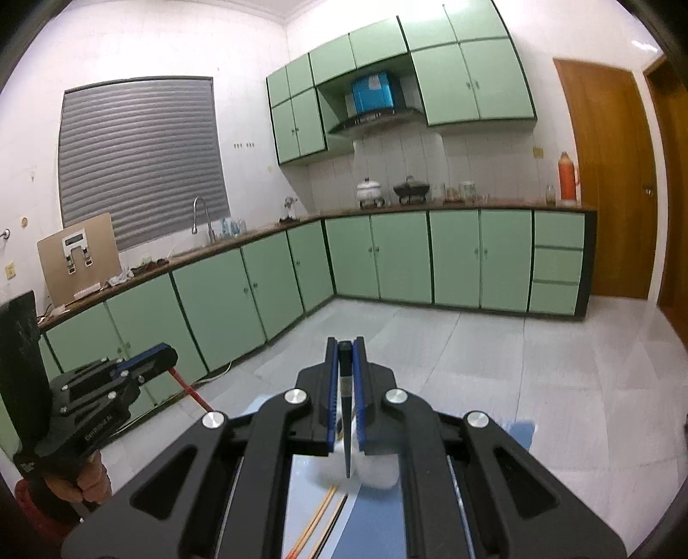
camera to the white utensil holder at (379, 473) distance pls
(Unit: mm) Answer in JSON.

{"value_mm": 313}

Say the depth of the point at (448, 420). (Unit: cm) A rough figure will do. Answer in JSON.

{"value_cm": 7}

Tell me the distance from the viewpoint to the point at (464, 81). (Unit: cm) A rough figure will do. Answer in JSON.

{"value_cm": 125}

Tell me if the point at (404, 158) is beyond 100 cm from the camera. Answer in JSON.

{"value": true}

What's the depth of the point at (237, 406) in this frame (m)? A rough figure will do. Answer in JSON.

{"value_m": 1.23}

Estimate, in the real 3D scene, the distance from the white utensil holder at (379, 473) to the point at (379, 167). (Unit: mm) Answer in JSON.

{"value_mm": 2442}

